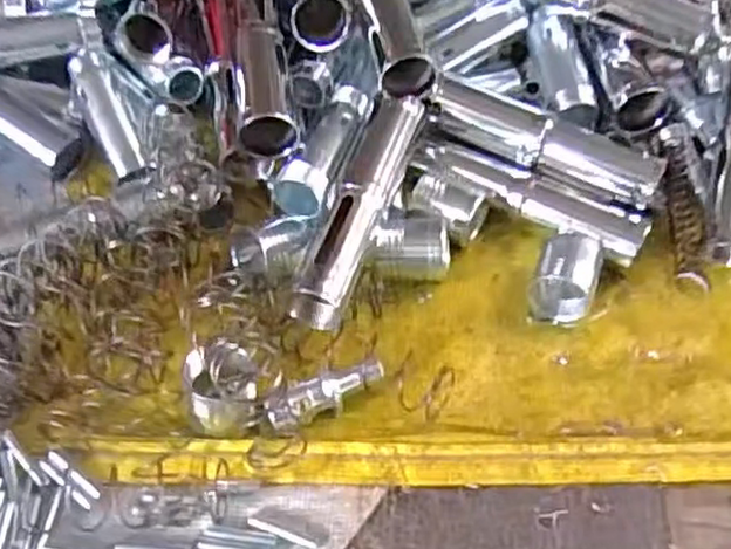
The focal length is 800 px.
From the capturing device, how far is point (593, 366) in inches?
14.29

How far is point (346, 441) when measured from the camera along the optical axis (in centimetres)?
32.7

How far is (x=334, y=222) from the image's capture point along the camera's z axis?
34.9cm

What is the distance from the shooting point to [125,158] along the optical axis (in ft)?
1.346

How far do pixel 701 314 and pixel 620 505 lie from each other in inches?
4.43

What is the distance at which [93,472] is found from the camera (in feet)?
1.044

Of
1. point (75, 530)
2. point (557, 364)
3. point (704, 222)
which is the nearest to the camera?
point (75, 530)

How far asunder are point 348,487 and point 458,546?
0.159 ft

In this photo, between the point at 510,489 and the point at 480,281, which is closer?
the point at 510,489

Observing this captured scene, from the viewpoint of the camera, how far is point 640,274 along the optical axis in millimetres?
398

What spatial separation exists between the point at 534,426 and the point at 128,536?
171 millimetres

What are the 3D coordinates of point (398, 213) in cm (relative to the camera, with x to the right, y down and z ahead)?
(1.7, -3.0, 40.1)

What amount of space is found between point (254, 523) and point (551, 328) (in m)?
0.164

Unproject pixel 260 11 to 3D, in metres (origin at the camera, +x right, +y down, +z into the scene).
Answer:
(-0.054, -0.135, 0.417)

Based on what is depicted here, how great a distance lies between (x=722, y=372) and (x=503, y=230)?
12.5cm

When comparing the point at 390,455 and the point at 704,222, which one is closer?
the point at 390,455

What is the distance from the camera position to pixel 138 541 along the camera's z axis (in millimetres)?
303

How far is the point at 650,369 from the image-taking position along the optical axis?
0.361 metres

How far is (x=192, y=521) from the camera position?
12.03 inches

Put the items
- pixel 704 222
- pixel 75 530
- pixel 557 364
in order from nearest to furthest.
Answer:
pixel 75 530 → pixel 557 364 → pixel 704 222

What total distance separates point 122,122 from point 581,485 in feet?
0.939

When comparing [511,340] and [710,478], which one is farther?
[511,340]

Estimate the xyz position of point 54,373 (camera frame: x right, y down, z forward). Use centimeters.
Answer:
(-13.1, 4.2, 33.8)
